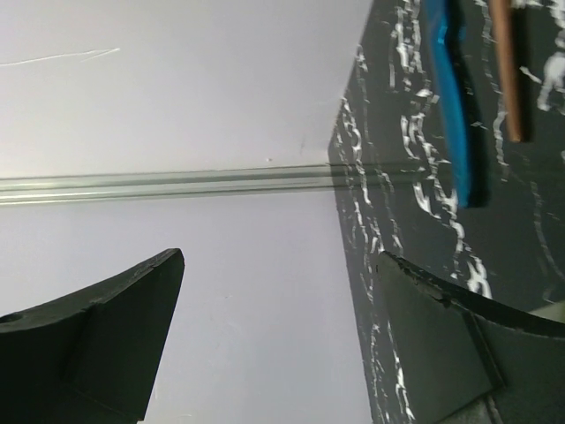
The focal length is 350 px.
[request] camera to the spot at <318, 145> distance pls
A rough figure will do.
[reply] Around 0.50 metres.
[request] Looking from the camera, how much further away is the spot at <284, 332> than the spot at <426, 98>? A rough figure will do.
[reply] Around 0.24 metres.
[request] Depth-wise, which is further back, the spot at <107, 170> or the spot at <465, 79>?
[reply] The spot at <107, 170>.
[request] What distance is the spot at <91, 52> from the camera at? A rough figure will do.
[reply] Around 0.33 metres.
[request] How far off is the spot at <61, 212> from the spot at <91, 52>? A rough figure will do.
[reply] Around 0.28 metres.
